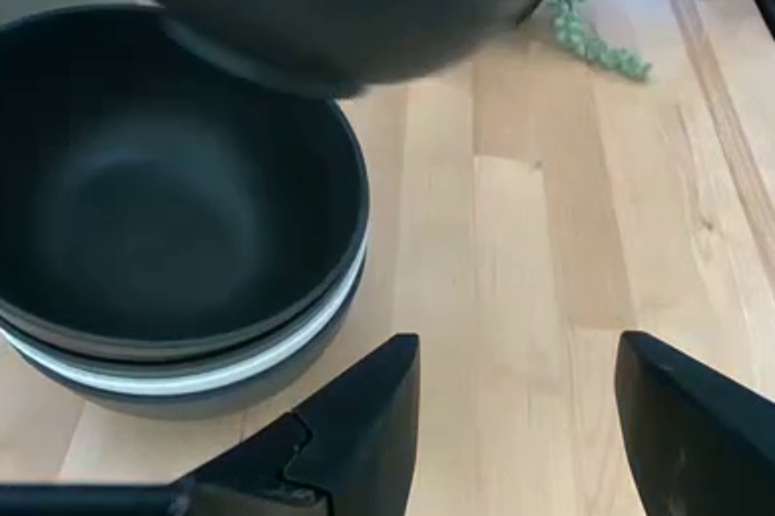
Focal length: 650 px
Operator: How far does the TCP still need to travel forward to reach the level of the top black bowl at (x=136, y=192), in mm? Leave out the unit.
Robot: 173
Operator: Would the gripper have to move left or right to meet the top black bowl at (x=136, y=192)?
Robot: left
